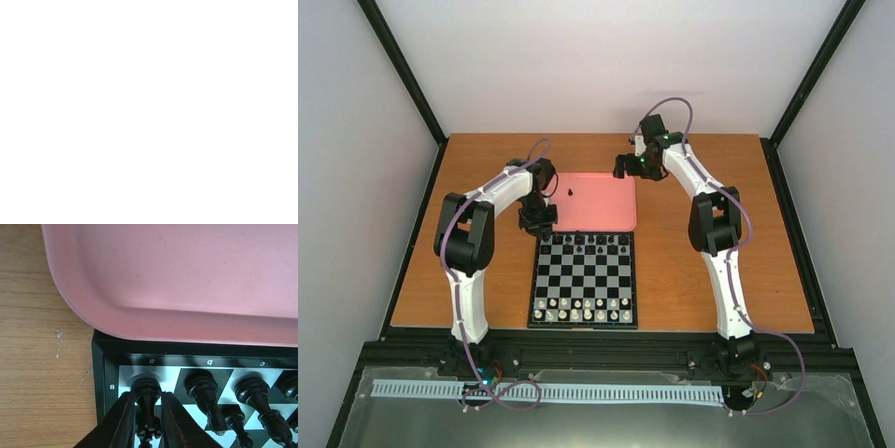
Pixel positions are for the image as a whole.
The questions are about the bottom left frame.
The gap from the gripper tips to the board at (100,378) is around 29 millimeters.
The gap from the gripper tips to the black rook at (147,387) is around 8 millimeters.
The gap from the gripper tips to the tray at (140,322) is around 42 millimeters.
